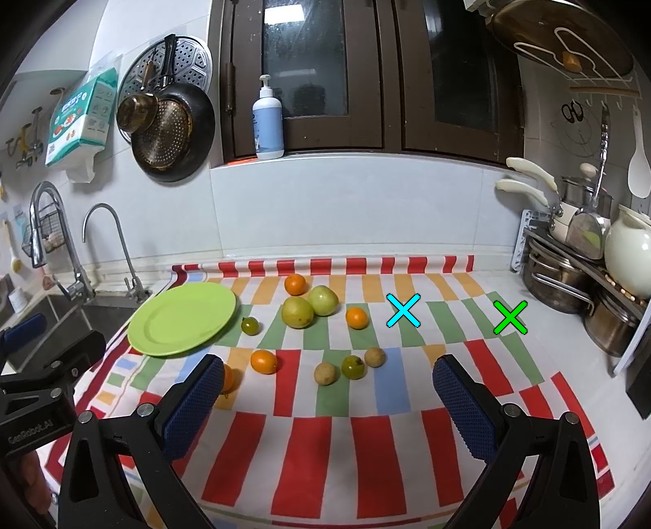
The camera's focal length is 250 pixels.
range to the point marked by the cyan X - 16 in.
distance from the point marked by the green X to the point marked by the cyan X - 8 in.
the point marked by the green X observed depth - 14 in.
